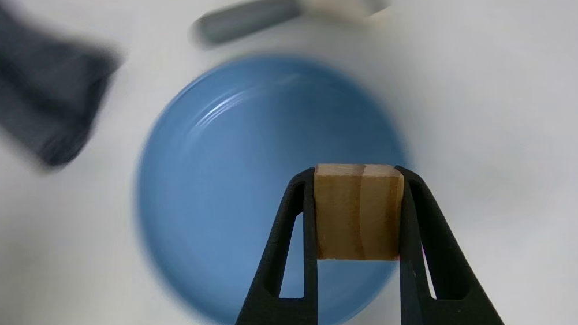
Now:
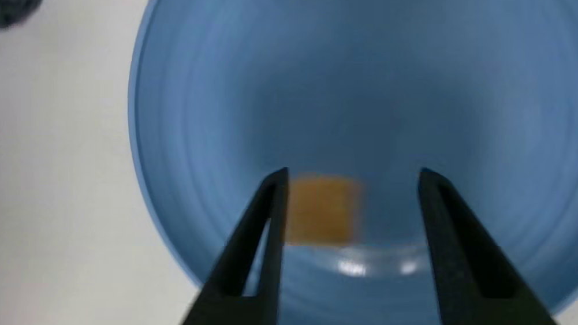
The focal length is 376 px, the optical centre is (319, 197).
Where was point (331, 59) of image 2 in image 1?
[248, 159]
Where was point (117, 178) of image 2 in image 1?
[128, 244]
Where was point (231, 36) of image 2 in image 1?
[190, 154]
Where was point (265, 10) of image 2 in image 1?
[209, 138]
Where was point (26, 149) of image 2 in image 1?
[72, 233]
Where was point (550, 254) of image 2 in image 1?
hidden
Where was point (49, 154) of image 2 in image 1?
[86, 234]
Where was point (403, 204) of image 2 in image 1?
[300, 236]
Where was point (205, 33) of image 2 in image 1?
[176, 154]
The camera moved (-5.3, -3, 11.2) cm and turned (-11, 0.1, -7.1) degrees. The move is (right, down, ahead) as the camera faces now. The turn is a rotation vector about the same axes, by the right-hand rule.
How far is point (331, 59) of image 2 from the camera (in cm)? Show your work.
In image 1: (248, 159)
Lens distortion: small
Without the rotation = (248, 159) rotated by (11, -0.1, 7.1) degrees = (254, 75)
Shift in x = 254 − 331 = -77 px
Pixels from centre = 254 − 319 = -65 px
Depth = (focal length × move right − pixels from centre × move ahead) / shift = (376 × (-5.3) − (-65) × 11.2) / (-77) = (-1992.8 − (-728)) / (-77) = -1264.8 / (-77) = 16.4 cm
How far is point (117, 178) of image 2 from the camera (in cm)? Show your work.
In image 1: (128, 244)
Lens distortion: small
Without the rotation = (128, 244) rotated by (11, -0.1, 7.1) degrees = (127, 148)
Shift in y = 148 − 178 = -30 px
Pixels from centre = 148 − 197 = -49 px
Depth = (focal length × move down − pixels from centre × move ahead) / shift = (376 × (-3) − (-49) × 11.2) / (-30) = (-1128 − (-548.8)) / (-30) = -579.2 / (-30) = 19.3 cm
